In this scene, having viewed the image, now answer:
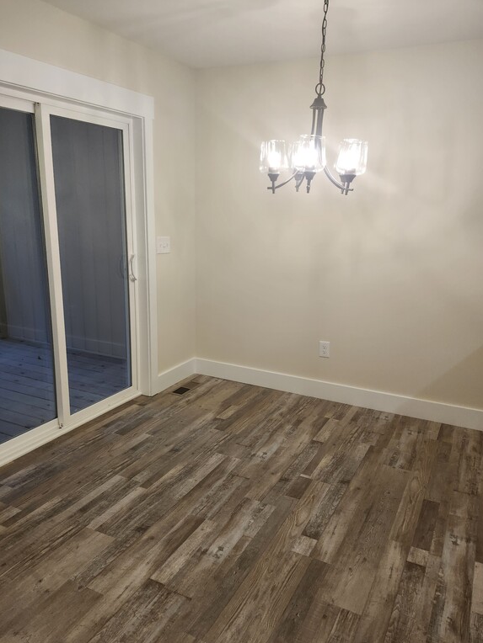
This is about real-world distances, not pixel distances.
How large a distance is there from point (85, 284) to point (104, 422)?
0.96 m

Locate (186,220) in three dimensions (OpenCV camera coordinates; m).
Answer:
(-0.45, -0.83, 4.10)

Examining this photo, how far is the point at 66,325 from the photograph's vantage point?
10.4 ft

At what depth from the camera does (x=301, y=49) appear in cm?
335

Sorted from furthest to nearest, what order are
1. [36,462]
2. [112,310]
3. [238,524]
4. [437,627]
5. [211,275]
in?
[211,275]
[112,310]
[36,462]
[238,524]
[437,627]

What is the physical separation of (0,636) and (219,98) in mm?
3657

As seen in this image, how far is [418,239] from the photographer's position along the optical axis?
3.44 metres

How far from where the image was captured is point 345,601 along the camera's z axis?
76.5 inches

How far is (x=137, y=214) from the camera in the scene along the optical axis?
3639mm

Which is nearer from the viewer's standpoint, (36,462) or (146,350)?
(36,462)

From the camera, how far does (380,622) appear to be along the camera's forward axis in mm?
1847

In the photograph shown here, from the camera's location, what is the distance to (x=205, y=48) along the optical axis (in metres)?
3.39

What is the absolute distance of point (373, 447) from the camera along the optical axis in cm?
320

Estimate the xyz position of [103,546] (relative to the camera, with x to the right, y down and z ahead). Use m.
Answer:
(-0.62, 1.02, 2.21)

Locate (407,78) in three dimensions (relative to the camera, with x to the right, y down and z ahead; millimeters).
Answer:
(1073, -1571, 3297)

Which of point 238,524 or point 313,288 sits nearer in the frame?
point 238,524

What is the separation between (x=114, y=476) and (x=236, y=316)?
184cm

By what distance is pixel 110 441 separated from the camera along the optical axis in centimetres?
318

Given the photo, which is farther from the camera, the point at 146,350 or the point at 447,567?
the point at 146,350

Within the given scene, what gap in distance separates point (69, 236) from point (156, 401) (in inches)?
55.8

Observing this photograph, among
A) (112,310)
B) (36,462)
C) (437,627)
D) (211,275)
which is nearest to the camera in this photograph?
(437,627)

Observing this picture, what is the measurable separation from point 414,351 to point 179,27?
8.50 feet

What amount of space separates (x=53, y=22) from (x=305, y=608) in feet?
10.3
